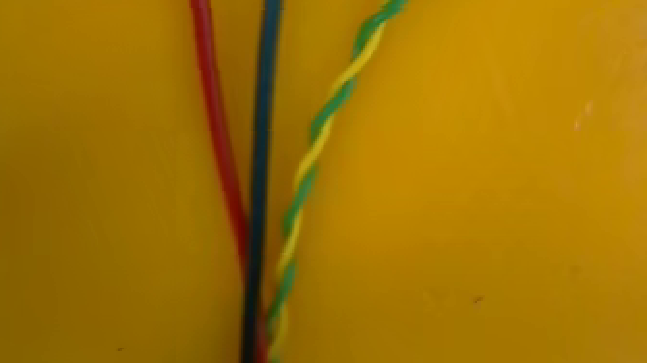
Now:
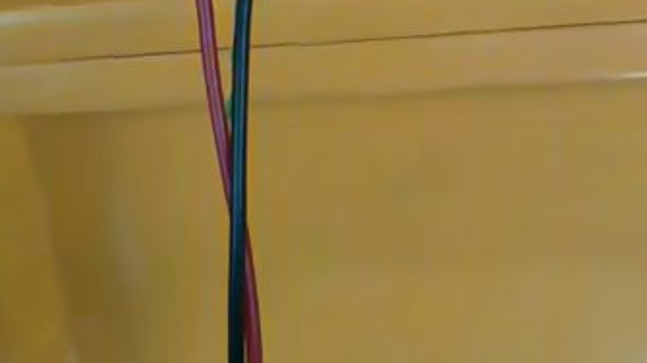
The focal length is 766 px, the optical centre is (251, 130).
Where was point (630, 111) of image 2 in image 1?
out of view
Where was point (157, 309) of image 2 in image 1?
out of view
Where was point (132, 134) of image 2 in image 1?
out of view
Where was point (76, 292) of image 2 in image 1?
out of view
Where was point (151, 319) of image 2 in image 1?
out of view
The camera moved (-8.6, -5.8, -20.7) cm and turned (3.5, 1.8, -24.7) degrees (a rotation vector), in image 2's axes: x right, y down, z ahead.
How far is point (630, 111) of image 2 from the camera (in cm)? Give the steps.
In image 1: out of view, so can't triangulate
Estimated depth ≈ 26.2 cm
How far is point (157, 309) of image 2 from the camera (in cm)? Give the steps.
In image 1: out of view, so can't triangulate
Estimated depth ≈ 30.3 cm
